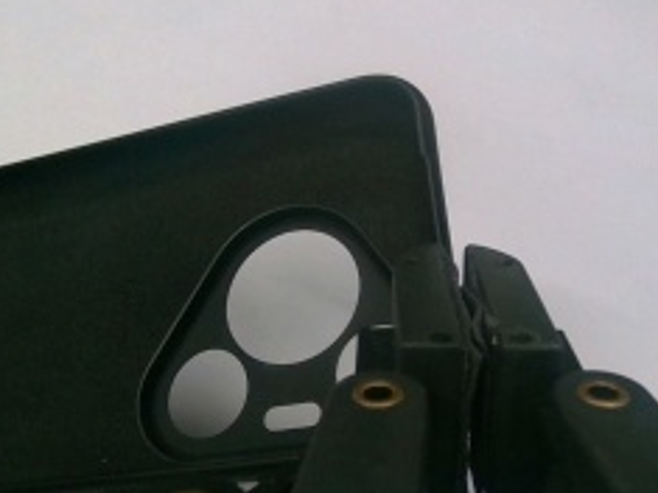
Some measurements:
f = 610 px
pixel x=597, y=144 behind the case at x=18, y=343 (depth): 10.9 centimetres
